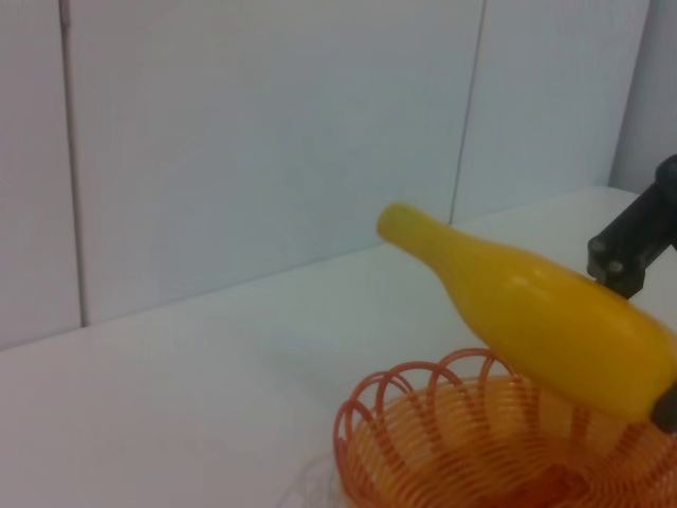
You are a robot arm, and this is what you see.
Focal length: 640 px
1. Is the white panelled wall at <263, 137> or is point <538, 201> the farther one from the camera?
Point <538, 201>.
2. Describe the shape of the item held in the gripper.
Like a bottle or bowling pin
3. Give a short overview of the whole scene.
A dark gripper holds a yellow, bottle-shaped object above an orange-brown woven basket with a looped rim. The basket rests on a white surface, with pale wall panels behind it.
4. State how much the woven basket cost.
Can't tell from the photo
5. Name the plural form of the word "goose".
Geese
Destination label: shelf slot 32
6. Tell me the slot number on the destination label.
Slot 32
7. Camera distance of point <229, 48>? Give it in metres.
0.417 m.
